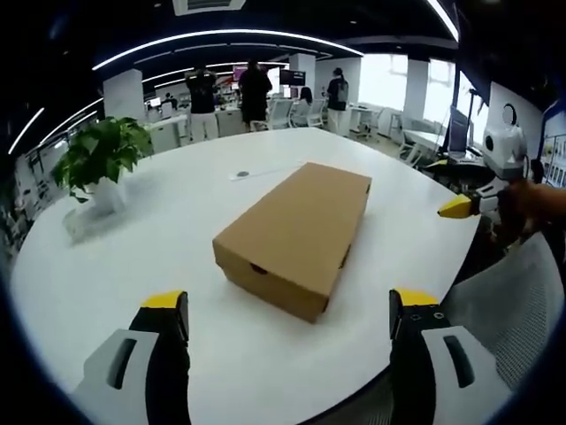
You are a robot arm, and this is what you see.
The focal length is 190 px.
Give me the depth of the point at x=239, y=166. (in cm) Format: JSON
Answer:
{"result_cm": 63.4}
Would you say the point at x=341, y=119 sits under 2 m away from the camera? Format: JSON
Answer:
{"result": false}
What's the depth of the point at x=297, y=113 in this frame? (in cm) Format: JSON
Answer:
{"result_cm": 310.6}
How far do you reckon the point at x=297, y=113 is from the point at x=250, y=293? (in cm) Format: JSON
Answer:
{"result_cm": 342.7}
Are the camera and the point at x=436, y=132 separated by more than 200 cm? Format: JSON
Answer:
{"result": true}
